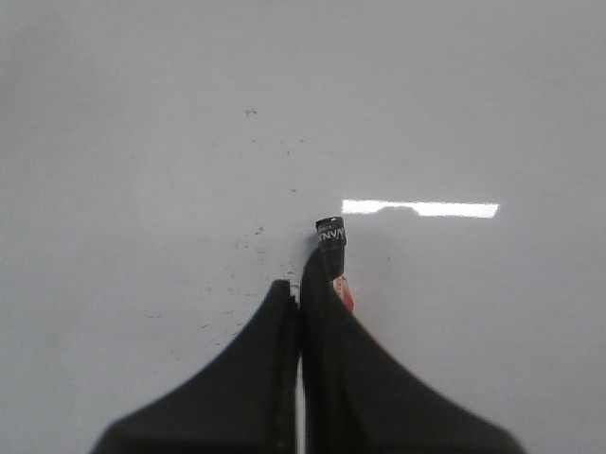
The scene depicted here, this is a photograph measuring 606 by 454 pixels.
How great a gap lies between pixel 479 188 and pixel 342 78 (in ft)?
0.446

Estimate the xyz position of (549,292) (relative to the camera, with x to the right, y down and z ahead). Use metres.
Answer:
(0.187, 0.064, 0.359)

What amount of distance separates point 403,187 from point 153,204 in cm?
19.5

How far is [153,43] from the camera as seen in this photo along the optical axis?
36.6 cm

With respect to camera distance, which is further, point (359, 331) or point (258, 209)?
point (258, 209)

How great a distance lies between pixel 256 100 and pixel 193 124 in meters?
0.052

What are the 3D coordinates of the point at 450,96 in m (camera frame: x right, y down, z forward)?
(0.113, -0.087, 0.362)

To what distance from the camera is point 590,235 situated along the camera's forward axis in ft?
1.176

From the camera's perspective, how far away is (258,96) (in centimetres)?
36.5

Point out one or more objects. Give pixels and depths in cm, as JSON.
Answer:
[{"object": "black marker", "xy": [331, 234], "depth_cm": 33.7}]

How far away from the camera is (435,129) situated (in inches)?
14.27

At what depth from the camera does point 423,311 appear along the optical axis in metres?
0.360

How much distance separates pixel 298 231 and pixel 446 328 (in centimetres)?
13.6

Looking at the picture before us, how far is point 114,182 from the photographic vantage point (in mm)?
364

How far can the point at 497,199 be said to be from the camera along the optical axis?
36.1 cm

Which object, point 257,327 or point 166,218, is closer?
point 257,327

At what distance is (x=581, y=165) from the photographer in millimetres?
359
